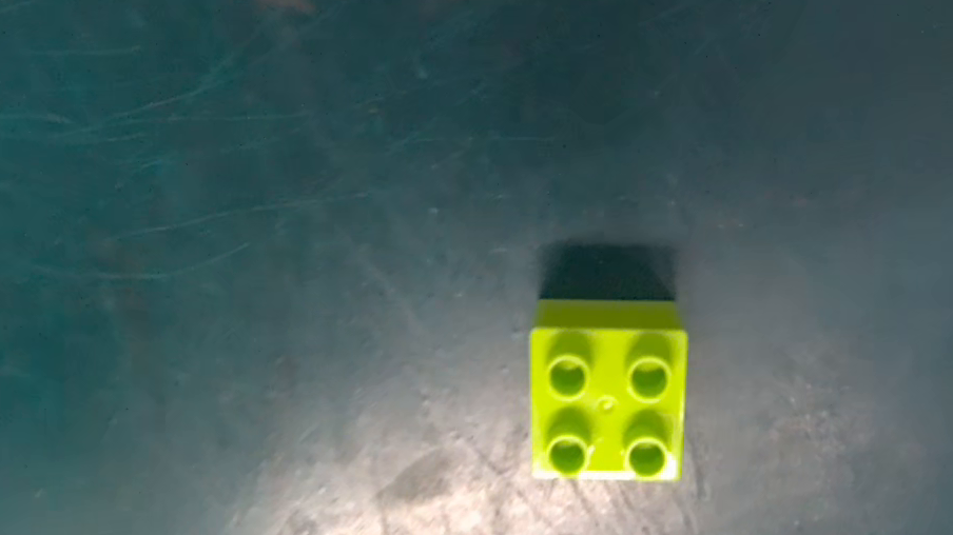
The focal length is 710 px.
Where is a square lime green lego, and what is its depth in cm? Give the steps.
Location: (603, 349)
Edges: (532, 389), (685, 391)
Span in the image = sqrt((685 - 532)^2 + (391 - 389)^2) = 153 px
Real span: about 3.1 cm
Distance from the camera = focal length * real span / span in the image = 710 * 3.1 / 153 = 14.4 cm
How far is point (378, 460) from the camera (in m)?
0.174
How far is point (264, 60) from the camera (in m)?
0.153
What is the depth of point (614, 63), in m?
0.150
